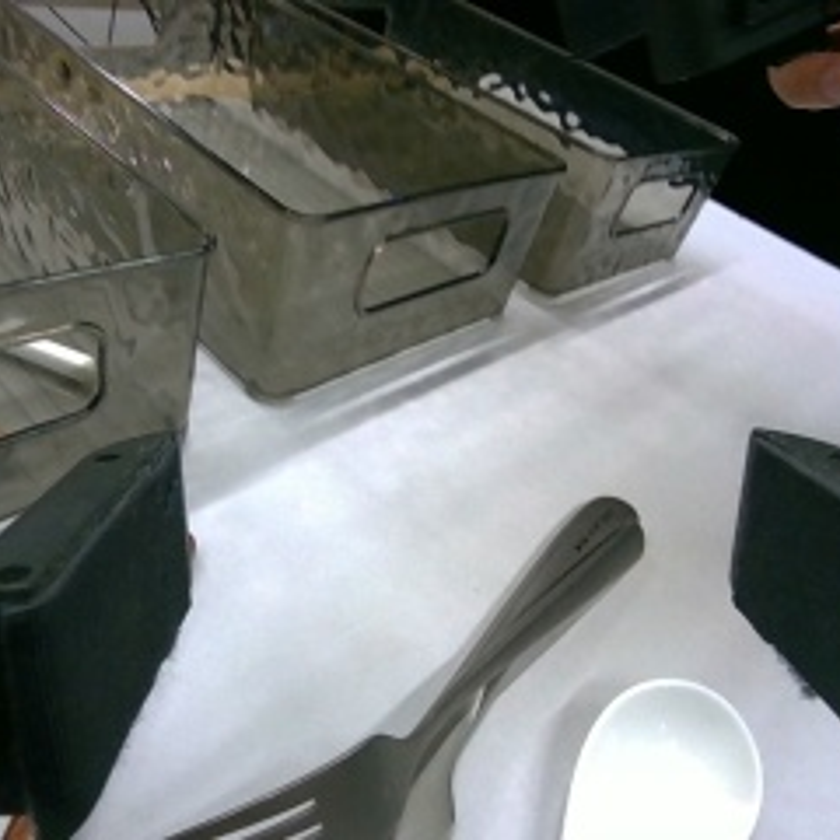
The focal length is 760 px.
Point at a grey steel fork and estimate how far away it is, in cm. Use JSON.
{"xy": [344, 803], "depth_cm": 17.3}
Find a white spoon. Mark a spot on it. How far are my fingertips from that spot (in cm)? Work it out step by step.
Where the fingertips would meet: at (467, 470), depth ≈ 11.4 cm
White spoon: at (666, 778), depth ≈ 20.1 cm
Ahead = object depth − fingertip depth = 20.1 − 11.4 = 8.7 cm
Right of the fingertips ≈ 6.0 cm
Down from the fingertips ≈ 8.8 cm
Total distance = √(ahead² + right² + down²) = √(8.7² + 6.0² + 8.8²) = 13.8 cm
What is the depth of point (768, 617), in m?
0.094
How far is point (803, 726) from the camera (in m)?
0.230
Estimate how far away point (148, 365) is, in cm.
21.4
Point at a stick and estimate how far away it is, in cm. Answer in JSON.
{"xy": [61, 358], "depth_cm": 25.4}
